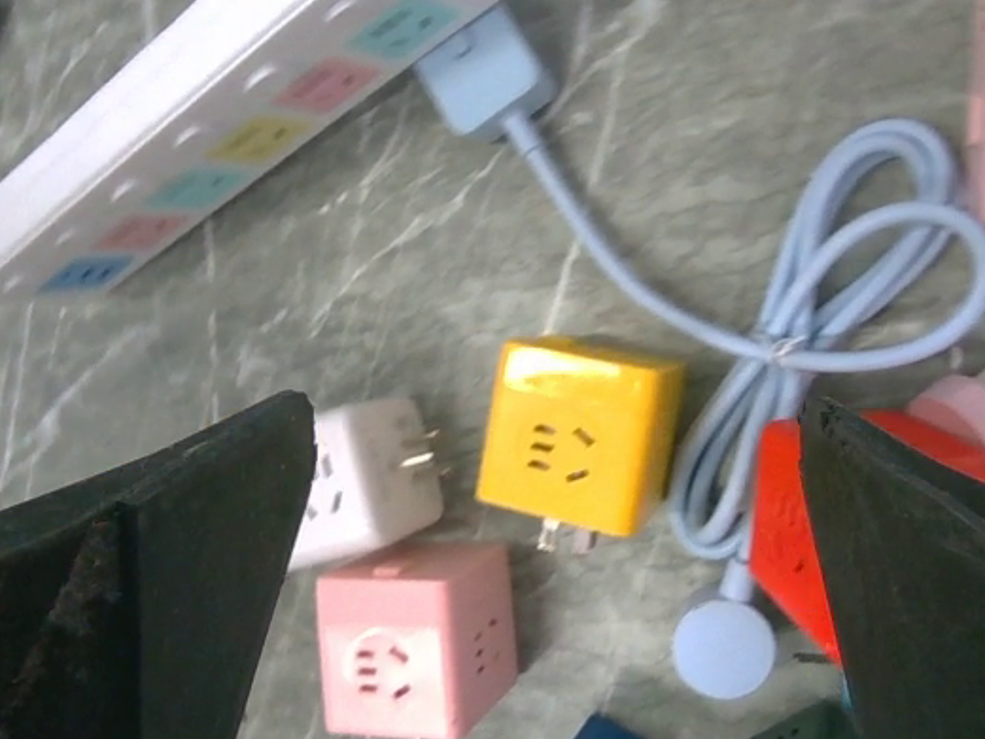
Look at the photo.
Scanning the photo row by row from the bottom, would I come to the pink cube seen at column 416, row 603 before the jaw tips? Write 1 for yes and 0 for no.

1

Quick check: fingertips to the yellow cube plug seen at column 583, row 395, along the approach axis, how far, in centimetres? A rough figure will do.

8cm

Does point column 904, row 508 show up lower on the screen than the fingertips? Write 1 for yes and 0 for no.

1

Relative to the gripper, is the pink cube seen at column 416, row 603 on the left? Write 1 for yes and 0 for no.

1

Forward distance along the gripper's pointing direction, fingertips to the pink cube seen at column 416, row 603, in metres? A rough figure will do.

0.03m

